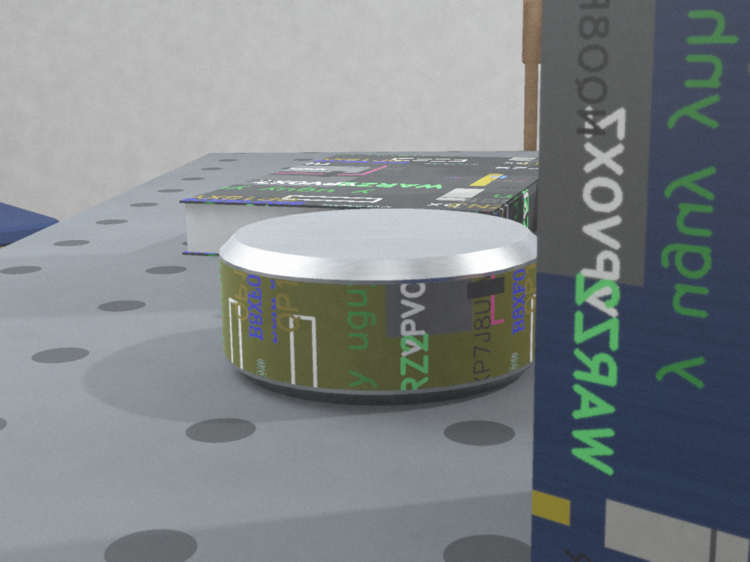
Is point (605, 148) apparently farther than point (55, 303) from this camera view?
No

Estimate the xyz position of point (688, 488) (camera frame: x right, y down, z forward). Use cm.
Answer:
(4.0, 2.7, 13.6)

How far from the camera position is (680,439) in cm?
13.5

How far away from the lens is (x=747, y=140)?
4.84 inches

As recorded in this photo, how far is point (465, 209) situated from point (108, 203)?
26.1 cm

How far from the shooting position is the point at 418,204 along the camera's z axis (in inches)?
16.08

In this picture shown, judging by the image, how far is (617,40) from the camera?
0.131m

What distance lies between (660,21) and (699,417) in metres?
0.049

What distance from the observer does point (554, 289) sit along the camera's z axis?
143 millimetres

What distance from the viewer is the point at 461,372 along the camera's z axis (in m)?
0.246

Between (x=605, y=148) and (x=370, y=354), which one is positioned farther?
(x=370, y=354)

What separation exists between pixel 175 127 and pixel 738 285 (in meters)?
3.975

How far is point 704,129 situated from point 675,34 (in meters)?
0.012

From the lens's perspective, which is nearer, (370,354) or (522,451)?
(522,451)

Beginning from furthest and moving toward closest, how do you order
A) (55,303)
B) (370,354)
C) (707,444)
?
1. (55,303)
2. (370,354)
3. (707,444)

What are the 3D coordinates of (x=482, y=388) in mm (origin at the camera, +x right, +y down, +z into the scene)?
(26, 26, 253)

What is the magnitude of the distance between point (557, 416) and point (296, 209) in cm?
27.8

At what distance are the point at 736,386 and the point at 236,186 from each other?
0.358 m

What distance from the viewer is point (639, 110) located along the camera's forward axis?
0.131 m

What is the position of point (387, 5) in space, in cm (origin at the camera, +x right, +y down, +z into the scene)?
(4.3, -98.9, 379.3)

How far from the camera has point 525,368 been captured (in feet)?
0.857

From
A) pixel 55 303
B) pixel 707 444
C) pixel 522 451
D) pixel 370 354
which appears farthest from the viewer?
pixel 55 303

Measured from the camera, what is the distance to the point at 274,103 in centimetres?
391.6
